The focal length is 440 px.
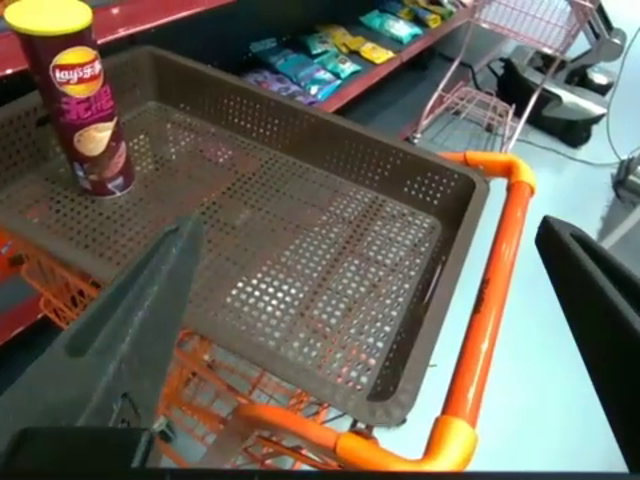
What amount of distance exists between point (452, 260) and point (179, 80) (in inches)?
18.54

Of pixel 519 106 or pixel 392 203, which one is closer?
pixel 392 203

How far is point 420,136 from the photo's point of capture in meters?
1.900

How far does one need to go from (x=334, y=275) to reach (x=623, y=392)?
1.455 ft

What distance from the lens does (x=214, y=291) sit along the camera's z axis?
1.615ft

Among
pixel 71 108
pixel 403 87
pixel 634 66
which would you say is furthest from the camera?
pixel 634 66

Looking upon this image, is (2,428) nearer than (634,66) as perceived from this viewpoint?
Yes

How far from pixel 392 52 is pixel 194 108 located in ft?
3.066

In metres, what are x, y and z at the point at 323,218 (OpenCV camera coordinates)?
(0.005, -0.028, 0.581)

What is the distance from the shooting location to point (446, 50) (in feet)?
7.370

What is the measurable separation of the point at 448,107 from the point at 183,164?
5.570 ft

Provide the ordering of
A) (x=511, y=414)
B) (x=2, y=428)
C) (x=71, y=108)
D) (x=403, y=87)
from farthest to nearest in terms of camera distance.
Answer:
(x=403, y=87) → (x=511, y=414) → (x=71, y=108) → (x=2, y=428)

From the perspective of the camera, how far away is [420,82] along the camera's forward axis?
2.045 m

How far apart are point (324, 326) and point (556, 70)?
88.64 inches

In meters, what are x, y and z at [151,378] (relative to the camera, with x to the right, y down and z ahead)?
(-0.035, 0.029, 0.093)

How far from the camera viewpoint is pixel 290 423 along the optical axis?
0.338m

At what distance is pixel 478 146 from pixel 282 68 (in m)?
1.111

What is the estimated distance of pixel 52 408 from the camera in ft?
0.228

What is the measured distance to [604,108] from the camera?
2069 millimetres

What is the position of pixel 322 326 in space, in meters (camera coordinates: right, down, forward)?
(0.002, 0.094, 0.478)

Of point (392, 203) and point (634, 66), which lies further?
point (634, 66)

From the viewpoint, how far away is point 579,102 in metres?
2.077

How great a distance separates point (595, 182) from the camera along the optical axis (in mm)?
2007
